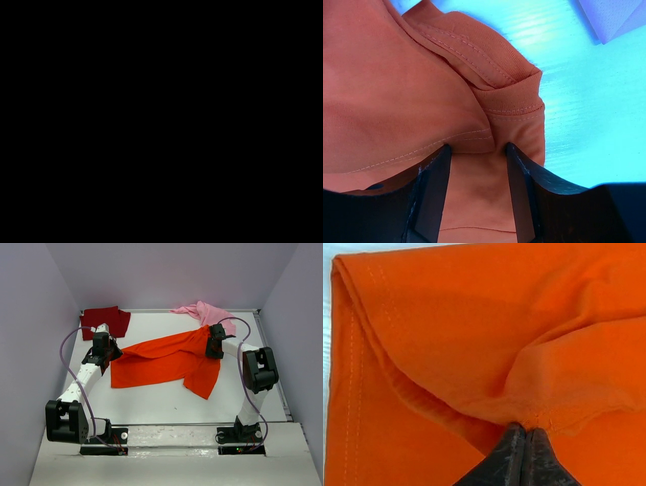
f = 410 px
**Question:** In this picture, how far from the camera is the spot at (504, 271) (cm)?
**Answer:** About 28.1 centimetres

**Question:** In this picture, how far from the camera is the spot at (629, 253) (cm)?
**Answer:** About 30.5 centimetres

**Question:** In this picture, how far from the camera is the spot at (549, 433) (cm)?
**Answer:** About 27.5 centimetres

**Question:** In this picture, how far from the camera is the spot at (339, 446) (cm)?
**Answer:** About 25.7 centimetres

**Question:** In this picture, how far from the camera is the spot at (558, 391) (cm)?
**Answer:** About 27.1 centimetres

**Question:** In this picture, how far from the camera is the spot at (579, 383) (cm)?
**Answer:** About 28.0 centimetres

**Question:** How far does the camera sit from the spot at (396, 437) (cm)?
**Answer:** About 26.3 centimetres

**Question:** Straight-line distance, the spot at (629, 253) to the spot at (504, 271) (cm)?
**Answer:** About 10.2 centimetres

